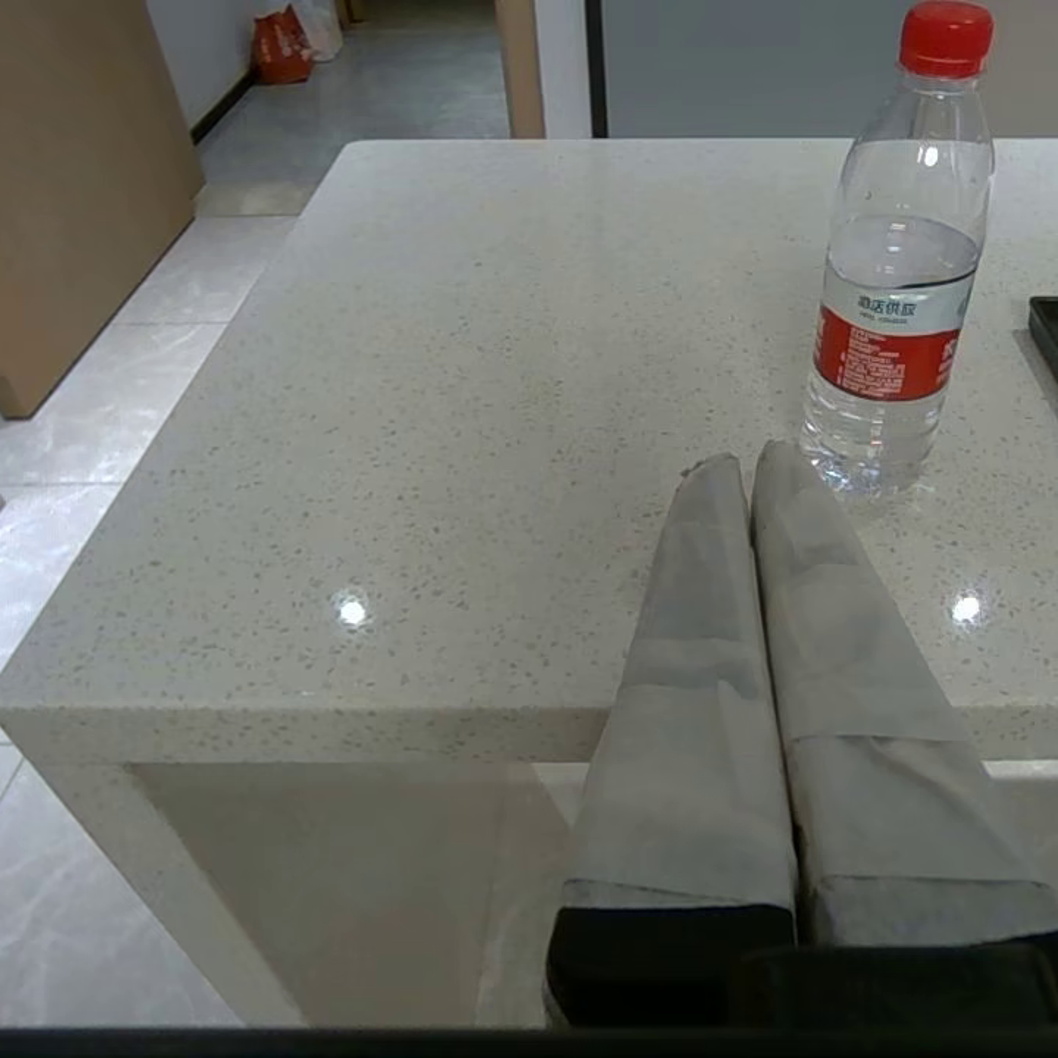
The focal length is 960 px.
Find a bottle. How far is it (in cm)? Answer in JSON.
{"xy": [900, 279], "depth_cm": 38.7}
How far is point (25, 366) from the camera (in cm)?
181.3
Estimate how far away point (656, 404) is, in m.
0.523
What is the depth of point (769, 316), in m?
0.587
